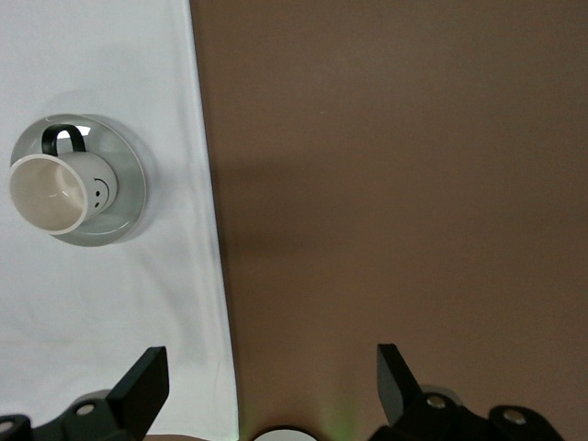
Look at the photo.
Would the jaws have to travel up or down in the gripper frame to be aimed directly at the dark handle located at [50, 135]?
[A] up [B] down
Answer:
[A]
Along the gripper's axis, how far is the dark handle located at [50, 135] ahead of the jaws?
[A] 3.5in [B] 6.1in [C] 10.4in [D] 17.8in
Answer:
[C]
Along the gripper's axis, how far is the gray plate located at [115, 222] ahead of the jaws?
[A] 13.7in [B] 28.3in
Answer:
[A]
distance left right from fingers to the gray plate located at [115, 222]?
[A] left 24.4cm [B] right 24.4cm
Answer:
[A]
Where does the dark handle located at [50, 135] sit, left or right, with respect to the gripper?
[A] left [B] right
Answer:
[A]
